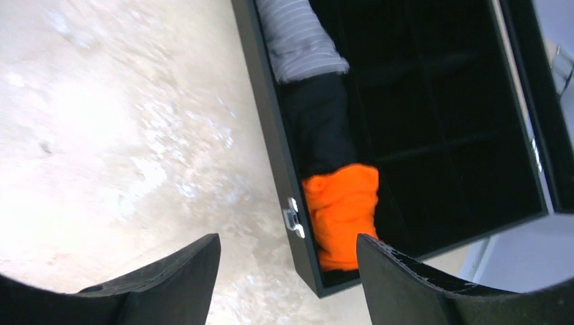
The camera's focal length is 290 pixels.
After spinning the image half a turn, is the black case located at 459,125 on the left-hand side? -> yes
Which vertical edge of the frame is not the closest one to the black case located at 459,125, right or left? -> left
